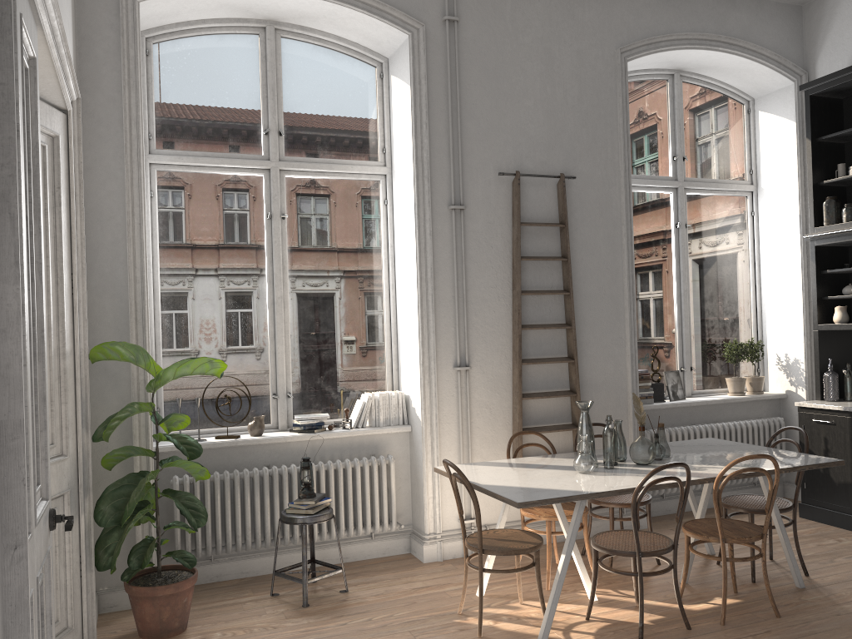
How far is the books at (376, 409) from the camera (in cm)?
546.0
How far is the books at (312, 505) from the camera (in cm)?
470.8
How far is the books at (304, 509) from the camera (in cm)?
470.1
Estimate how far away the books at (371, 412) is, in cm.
547.1
